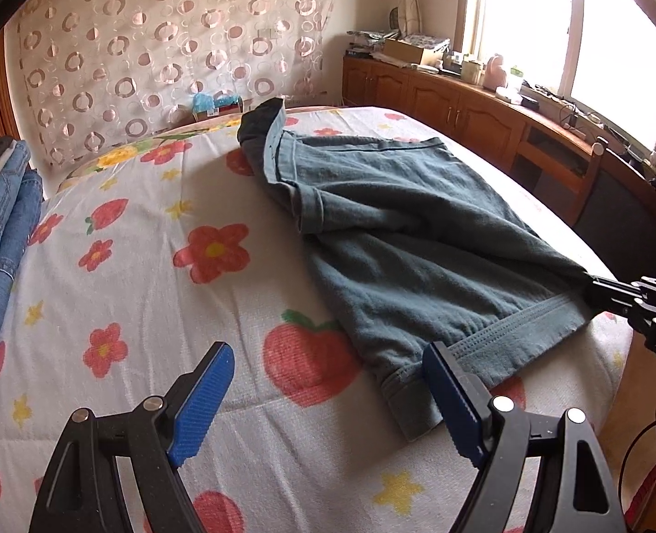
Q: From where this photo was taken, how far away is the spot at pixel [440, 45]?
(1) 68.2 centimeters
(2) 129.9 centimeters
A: 2
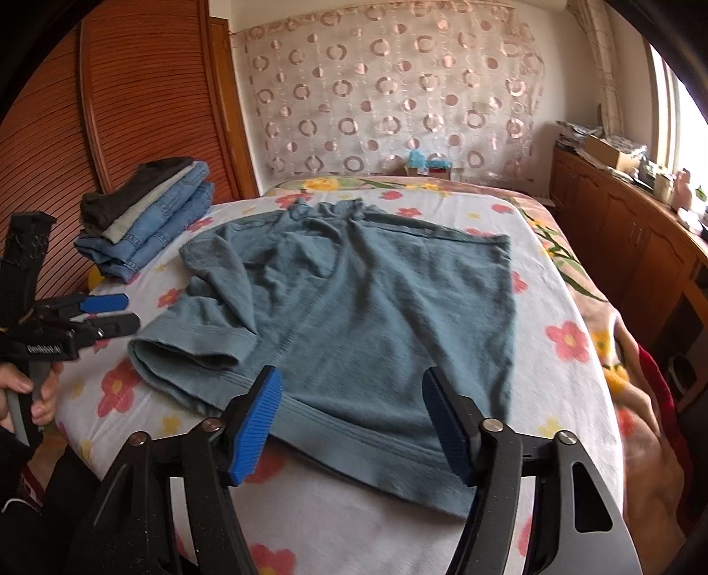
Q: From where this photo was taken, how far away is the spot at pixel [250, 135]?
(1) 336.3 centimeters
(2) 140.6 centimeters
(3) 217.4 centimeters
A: 3
